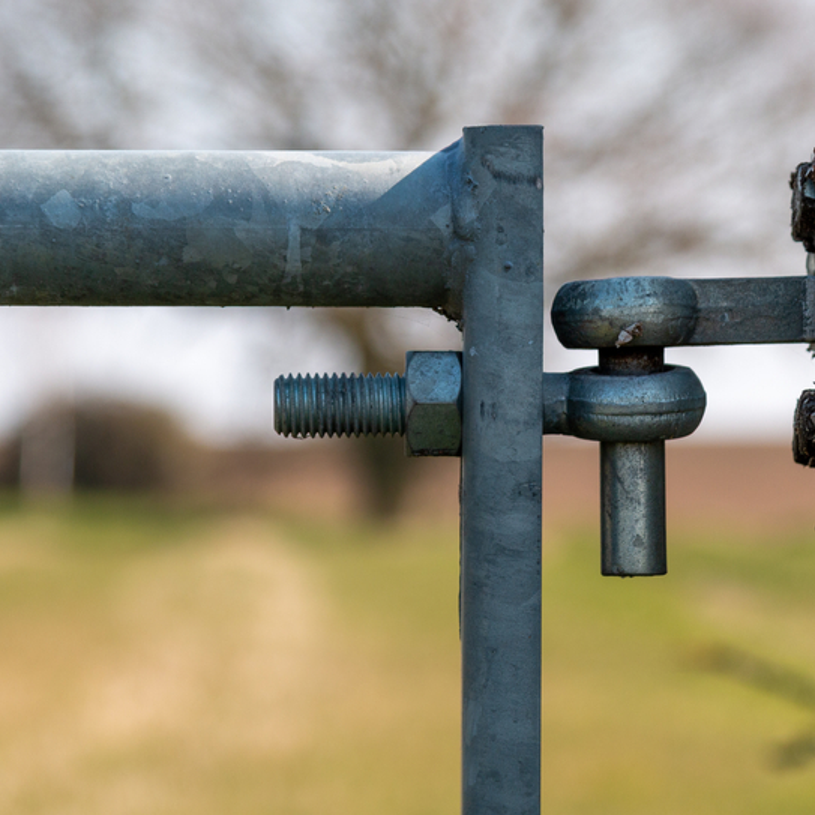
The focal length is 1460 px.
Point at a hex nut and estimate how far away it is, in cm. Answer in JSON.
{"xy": [434, 402], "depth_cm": 45.6}
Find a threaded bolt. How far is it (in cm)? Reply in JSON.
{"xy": [339, 405], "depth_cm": 47.5}
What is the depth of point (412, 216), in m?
0.451
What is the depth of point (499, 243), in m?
0.450
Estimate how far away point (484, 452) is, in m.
0.451
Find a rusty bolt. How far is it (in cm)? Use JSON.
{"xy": [808, 201], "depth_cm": 49.1}
